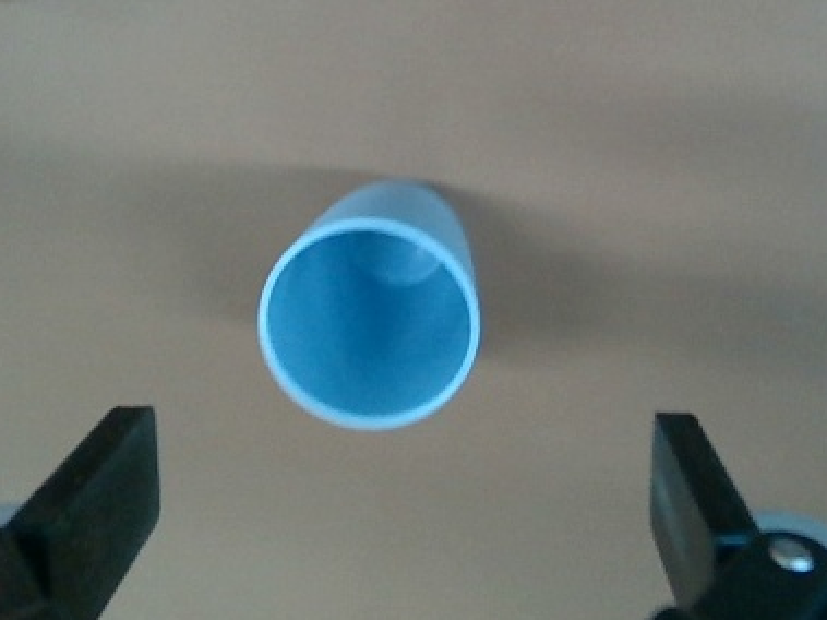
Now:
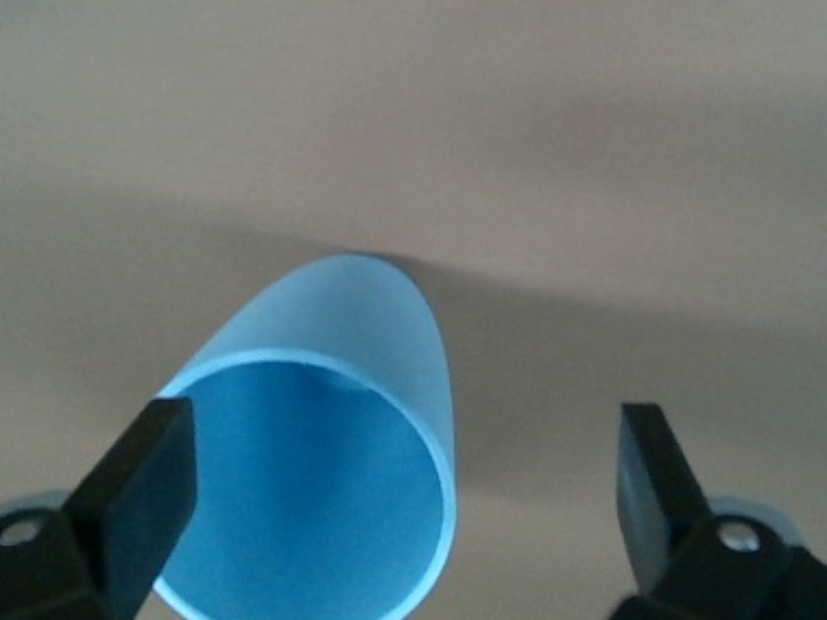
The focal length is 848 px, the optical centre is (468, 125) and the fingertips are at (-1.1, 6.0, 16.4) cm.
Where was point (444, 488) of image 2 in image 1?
[472, 325]
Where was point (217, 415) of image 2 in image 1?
[313, 274]
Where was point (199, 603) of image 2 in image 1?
[307, 388]
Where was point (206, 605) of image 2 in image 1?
[311, 390]
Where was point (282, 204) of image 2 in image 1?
[347, 145]
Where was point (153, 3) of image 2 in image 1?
[249, 0]
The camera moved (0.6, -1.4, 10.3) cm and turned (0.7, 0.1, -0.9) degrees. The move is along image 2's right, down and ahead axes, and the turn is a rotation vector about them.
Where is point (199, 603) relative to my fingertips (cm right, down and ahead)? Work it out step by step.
Same point in image 1: (307, 388)
Lens distortion: small
Without the rotation = (307, 388) rotated by (-0.7, -0.1, 0.9) degrees = (301, 397)
Parallax in y = 397 - 603 = -206 px
Pixels from centre = 397 - 125 = 272 px
Depth = (focal length · move down - pixels from centre · move ahead) / parallax = (848 · (-1.4) - 272 · 10.3) / (-206) = (-1187.2 - 2801.6) / (-206) = -3988.8 / (-206) = 19.4 cm
Right of the camera ≈ -6.2 cm
Down from the camera ≈ 11.1 cm
From the fingertips = (right, down, depth) - fingertips = (-6.2, 11.1, 19.4) - (-1.1, 6.0, 16.4) = (-5.1, 5.1, 3.0) cm
Between the fingers? no
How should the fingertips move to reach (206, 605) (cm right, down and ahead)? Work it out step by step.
Same point in image 1: (311, 390)
Lens distortion: small
Without the rotation = (311, 390) rotated by (-0.7, -0.1, 0.9) degrees = (305, 399)
Parallax in y = 399 - 605 = -206 px
Pixels from centre = 399 - 125 = 274 px
Depth = (focal length · move down - pixels from centre · move ahead) / parallax = (848 · (-1.4) - 274 · 10.3) / (-206) = (-1187.2 - 2822.2) / (-206) = -4009.4 / (-206) = 19.5 cm
Right of the camera ≈ -6.1 cm
Down from the camera ≈ 11.2 cm
From the fingertips = (right, down, depth) - fingertips = (-6.1, 11.2, 19.5) - (-1.1, 6.0, 16.4) = (-5.0, 5.2, 3.1) cm
Between the fingers? no
